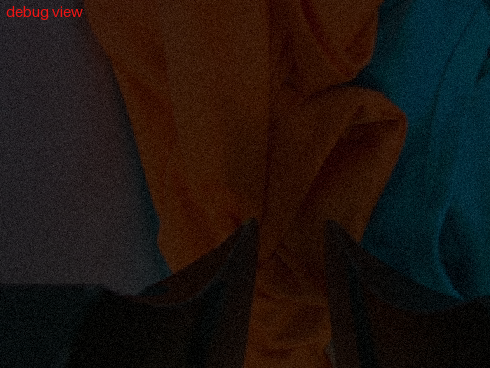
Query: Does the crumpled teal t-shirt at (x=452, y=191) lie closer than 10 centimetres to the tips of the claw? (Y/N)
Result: Y
